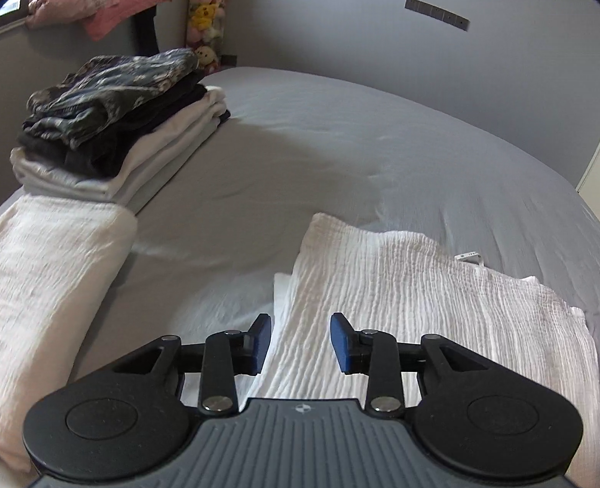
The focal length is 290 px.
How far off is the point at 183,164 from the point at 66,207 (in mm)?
211

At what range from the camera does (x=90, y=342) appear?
7.78 inches

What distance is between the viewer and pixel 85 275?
196 millimetres

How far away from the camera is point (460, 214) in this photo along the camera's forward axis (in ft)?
1.418

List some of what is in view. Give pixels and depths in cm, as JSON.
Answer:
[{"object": "grey bed", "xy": [339, 142], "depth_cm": 54.0}, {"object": "white crinkled garment", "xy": [416, 303], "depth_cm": 28.5}]

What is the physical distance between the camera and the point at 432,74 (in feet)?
4.879

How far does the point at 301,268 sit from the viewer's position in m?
0.300

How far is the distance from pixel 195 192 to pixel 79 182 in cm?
16.3

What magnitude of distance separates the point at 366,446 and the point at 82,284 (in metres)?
0.248

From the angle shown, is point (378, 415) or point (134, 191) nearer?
point (378, 415)

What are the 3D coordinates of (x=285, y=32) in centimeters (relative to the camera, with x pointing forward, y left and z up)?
(154.2, 10.4, 143.1)

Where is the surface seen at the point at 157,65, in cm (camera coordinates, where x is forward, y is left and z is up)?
(32.2, 21.0, 26.4)

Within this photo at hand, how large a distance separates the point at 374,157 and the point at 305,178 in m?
0.177

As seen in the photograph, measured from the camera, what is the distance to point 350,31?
1444mm

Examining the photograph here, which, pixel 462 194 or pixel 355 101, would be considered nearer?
pixel 462 194

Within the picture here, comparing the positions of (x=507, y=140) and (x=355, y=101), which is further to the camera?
(x=507, y=140)

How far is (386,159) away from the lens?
52.2 cm

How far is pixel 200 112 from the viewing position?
406 millimetres
